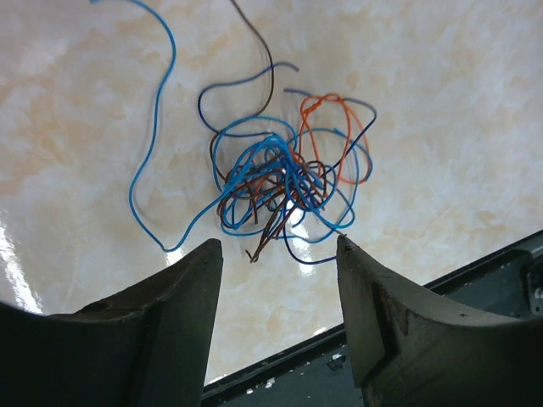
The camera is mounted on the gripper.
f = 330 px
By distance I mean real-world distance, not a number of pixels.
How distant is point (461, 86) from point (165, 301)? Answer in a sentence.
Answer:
A straight line from point (165, 301) to point (461, 86) would be 0.35 m long.
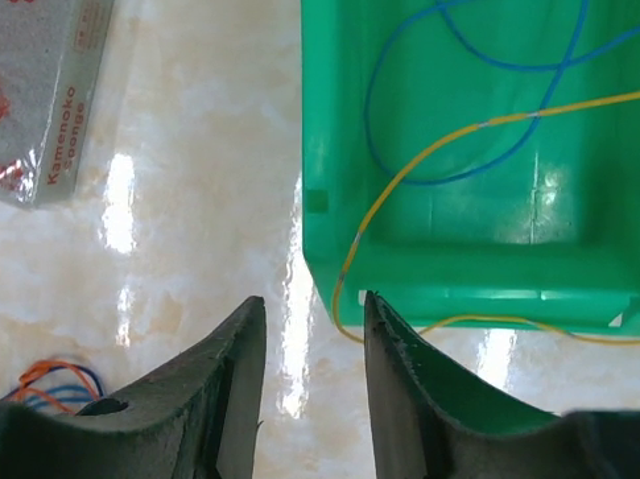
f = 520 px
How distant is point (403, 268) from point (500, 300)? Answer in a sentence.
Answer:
A straight line from point (500, 300) to point (403, 268) would be 0.04 m long.
